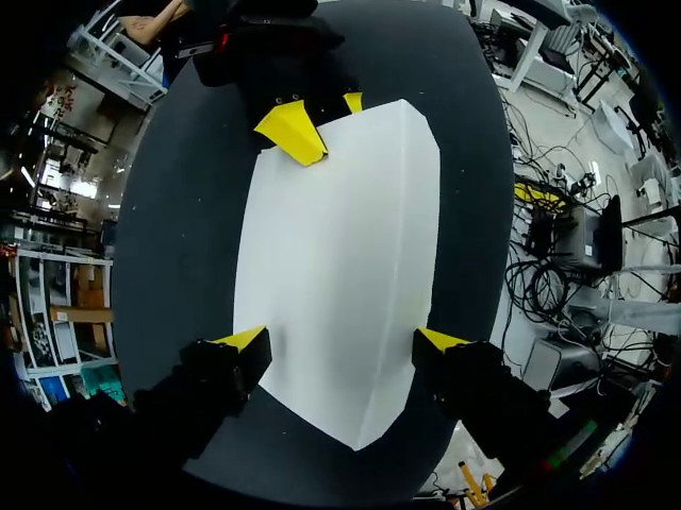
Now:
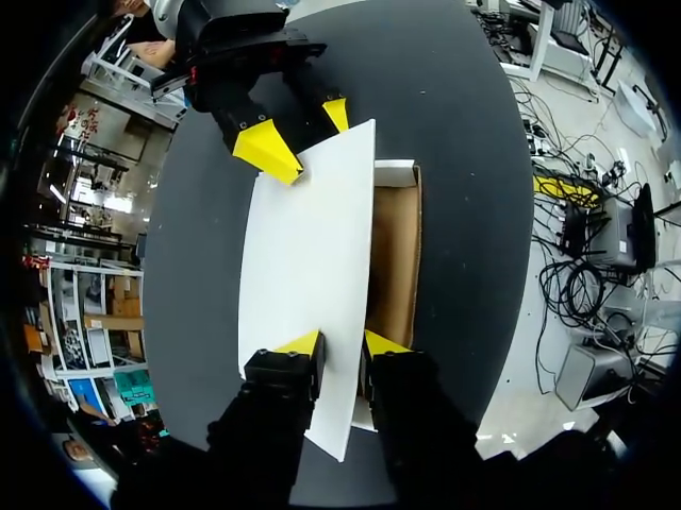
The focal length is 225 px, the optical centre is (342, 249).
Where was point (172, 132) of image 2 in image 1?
[144, 114]
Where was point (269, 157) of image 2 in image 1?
[296, 136]
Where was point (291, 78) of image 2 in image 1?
[311, 65]
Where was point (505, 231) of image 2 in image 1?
[489, 222]
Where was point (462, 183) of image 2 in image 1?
[452, 178]
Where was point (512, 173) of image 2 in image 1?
[496, 173]
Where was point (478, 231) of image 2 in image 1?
[465, 221]
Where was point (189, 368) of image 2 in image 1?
[169, 359]
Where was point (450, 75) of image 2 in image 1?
[446, 81]
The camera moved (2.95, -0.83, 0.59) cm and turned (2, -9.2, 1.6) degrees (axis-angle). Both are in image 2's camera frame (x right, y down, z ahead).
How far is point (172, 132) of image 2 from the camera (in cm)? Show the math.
Match in image 1: (144, 114)
Lens distortion: too large to triangulate
Depth ≈ 226.7 cm
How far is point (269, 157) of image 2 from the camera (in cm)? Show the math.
Match in image 1: (296, 136)
Lens distortion: too large to triangulate
Depth ≈ 10.5 cm
